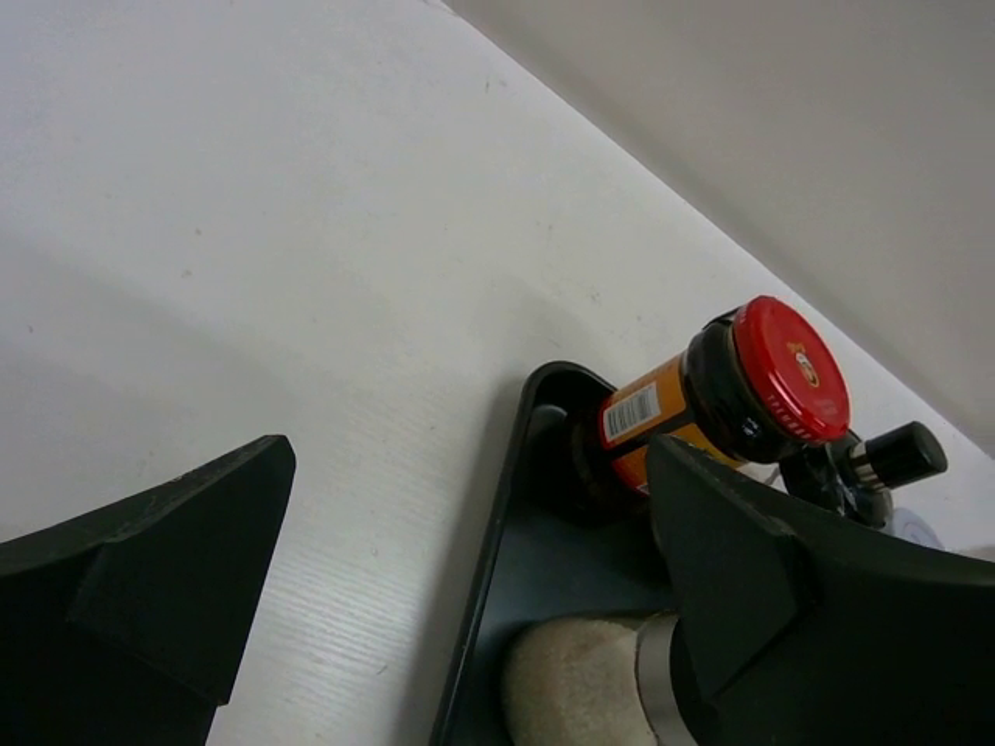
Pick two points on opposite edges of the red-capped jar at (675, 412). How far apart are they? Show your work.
True size: about 12.5 cm
Opposite edges: (573, 450), (831, 355)
Size in the image = sqrt((831 - 573)^2 + (450 - 355)^2) = 275 px
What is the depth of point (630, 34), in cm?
51.2
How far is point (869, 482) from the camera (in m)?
0.28
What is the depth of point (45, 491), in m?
0.20
